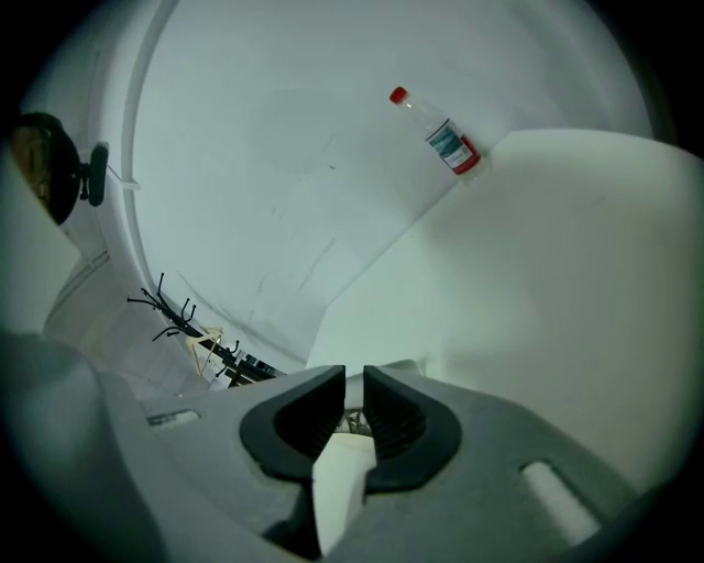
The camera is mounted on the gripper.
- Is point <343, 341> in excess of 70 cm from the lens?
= No
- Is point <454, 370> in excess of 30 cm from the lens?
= No
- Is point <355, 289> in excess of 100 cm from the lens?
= No
